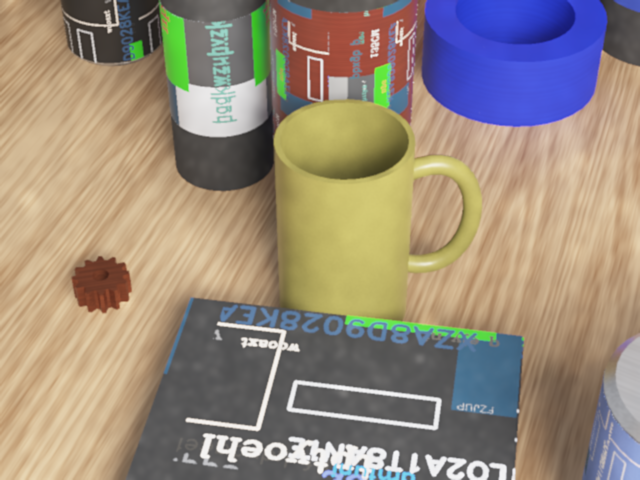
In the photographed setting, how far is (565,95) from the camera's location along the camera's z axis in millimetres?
787

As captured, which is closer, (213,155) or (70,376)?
(70,376)

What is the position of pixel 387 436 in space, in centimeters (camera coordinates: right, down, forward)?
(3.0, 8.9, 57.1)

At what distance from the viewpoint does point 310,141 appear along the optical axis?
0.635 meters

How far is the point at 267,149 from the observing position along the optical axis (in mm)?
747

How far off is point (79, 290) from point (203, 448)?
0.141m

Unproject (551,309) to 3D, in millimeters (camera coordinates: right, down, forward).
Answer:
(123, 37, 671)

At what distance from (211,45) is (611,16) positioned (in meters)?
0.300

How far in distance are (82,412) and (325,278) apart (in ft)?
0.444

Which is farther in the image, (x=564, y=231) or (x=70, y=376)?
(x=564, y=231)

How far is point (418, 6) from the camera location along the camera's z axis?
90.3 centimetres

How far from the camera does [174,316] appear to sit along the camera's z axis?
0.668 m

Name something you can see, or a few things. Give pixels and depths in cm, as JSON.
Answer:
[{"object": "mug", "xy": [357, 218], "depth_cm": 59.1}]

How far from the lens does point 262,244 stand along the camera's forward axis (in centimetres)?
71.1

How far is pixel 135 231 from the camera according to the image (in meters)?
0.720

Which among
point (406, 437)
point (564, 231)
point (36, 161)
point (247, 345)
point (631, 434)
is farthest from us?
point (36, 161)

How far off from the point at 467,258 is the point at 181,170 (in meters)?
0.179

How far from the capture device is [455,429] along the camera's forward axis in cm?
57.4
